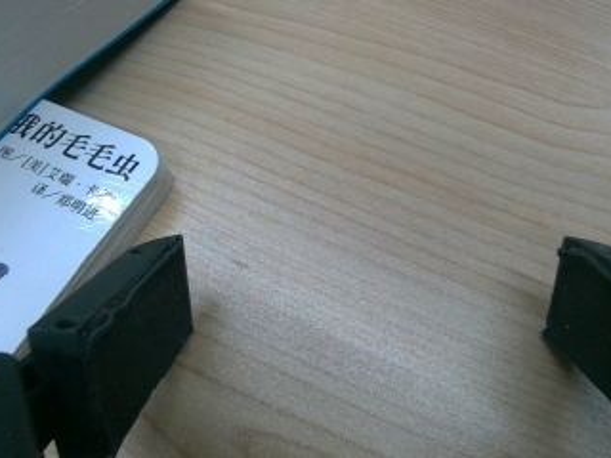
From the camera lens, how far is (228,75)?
14.2cm

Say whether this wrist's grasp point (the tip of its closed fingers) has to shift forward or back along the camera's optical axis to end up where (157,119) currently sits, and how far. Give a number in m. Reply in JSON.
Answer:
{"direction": "forward", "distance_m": 0.023}

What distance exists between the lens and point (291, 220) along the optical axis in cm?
11.5

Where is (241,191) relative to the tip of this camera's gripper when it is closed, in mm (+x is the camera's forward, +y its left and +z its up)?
(9, 34, 19)

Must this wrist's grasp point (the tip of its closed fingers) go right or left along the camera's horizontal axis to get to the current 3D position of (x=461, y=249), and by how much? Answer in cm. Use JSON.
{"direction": "right", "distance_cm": 2.6}

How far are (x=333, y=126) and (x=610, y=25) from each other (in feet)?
0.368

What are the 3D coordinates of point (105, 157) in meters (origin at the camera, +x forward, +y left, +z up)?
(0.114, 0.053, 0.019)

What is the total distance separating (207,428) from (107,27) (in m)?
0.125

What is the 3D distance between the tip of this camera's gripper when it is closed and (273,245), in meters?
0.025

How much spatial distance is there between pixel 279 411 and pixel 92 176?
76 mm

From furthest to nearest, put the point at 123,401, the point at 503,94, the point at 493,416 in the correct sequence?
the point at 503,94
the point at 493,416
the point at 123,401

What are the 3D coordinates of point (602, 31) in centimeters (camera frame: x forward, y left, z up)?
(14.3, -10.8, 7.2)

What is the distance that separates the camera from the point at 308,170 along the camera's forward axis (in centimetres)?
12.2

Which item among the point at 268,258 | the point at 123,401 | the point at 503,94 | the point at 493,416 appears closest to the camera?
the point at 123,401

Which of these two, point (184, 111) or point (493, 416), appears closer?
point (493, 416)

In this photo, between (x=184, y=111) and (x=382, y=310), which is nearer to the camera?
(x=382, y=310)

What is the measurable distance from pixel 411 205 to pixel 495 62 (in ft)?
0.219

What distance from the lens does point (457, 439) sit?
88mm

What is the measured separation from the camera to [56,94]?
0.468 feet

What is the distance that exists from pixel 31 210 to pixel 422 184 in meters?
0.103

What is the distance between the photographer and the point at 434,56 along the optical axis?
5.57 inches

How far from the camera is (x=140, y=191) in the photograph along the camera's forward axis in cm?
11.0

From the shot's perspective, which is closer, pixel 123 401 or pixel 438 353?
pixel 123 401

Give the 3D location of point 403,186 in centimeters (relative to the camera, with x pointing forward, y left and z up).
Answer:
(11.8, -2.9, 1.2)

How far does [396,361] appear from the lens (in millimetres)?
96

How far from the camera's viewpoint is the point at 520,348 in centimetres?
9.5
